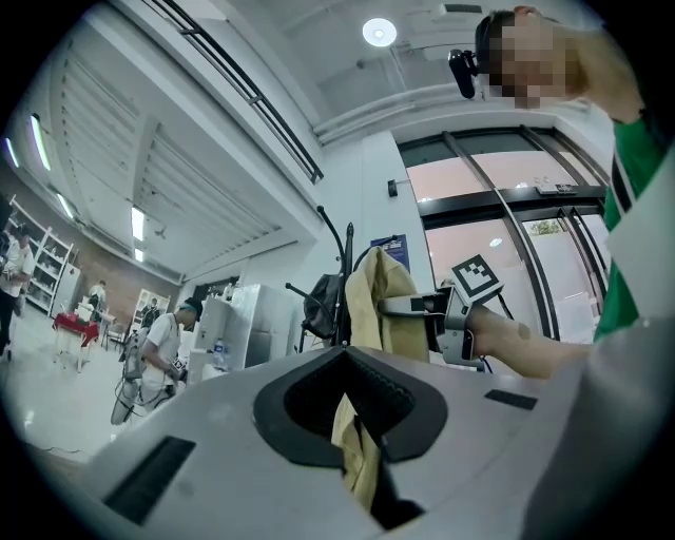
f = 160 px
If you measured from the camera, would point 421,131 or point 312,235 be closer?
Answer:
point 312,235
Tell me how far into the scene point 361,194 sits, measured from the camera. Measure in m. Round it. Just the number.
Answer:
1.7
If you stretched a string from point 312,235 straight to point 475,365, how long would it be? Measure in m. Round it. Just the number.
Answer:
1.6
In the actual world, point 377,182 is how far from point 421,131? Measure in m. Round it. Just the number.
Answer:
1.8
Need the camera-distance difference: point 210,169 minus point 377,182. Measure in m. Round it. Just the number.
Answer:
-0.8
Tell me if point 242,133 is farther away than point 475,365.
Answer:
yes
